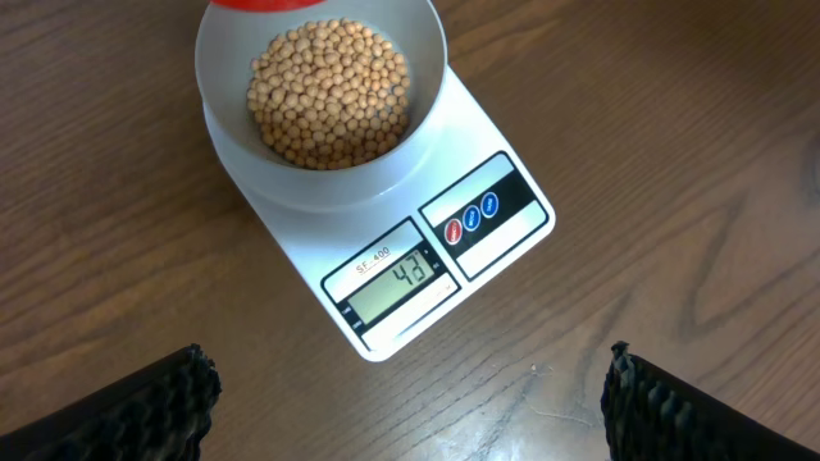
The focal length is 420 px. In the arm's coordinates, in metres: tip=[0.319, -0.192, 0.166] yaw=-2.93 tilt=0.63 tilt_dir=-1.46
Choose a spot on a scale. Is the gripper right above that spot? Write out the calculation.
Scale: at (393, 255)
Where the gripper would land: (391, 332)
Offset right in the image ≈ 0.000 m
Offset up in the image ≈ 0.045 m
Image right, in the arm's axes = (cos(yaw), sin(yaw)) = (cos(-2.93), sin(-2.93)) = (-0.978, -0.210)
Image up, in the arm's axes = (-sin(yaw), cos(yaw)) = (0.210, -0.978)
Move = offset right * image right + offset up * image up = 0.000 * (-0.978, -0.210) + 0.045 * (0.210, -0.978) = (0.009, -0.044) m
New position = tip + move = (0.319, -0.192) + (0.009, -0.044) = (0.328, -0.236) m
Distance to move = sqrt(0.009^2 + (-0.044)^2) = 0.045 m
Lined up (within 0.02 m)? 0.045 >= 0.02, so no
